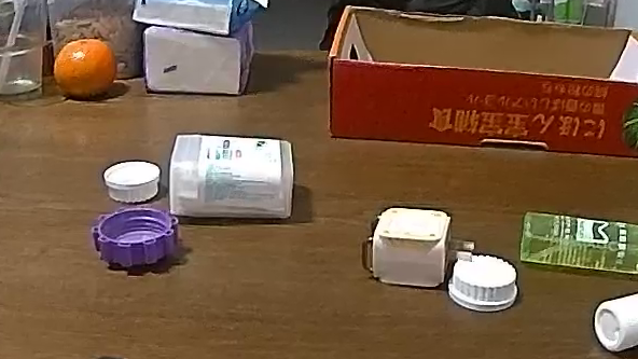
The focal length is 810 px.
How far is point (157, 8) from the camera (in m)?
0.753
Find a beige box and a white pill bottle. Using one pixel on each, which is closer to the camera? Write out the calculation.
Beige box: at (408, 245), depth: about 47.1 cm
White pill bottle: at (231, 178), depth: about 52.6 cm
Comparison: 47.1 < 52.6
Closer to the camera: beige box
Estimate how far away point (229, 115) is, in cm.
73.3
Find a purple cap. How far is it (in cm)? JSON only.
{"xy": [137, 237], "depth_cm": 48.7}
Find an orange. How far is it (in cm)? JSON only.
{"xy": [83, 70], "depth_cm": 74.1}
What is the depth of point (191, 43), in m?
0.766
